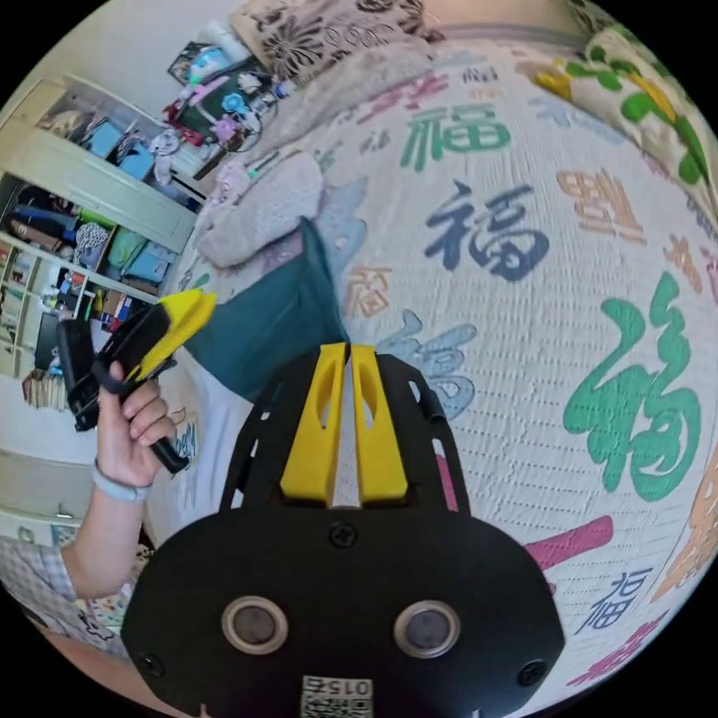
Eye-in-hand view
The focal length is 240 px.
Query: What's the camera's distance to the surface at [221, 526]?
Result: 43 mm
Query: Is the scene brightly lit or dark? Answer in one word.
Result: Bright
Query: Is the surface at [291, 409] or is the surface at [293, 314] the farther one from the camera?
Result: the surface at [293, 314]
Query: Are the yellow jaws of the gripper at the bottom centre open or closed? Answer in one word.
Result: Closed
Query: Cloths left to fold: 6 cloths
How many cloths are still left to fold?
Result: There are 6 cloths left to fold.
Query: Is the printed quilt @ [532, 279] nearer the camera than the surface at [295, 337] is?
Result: yep
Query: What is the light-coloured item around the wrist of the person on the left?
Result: It is a light-coloured band worn around the wrist.
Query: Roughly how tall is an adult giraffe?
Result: About 5 metres
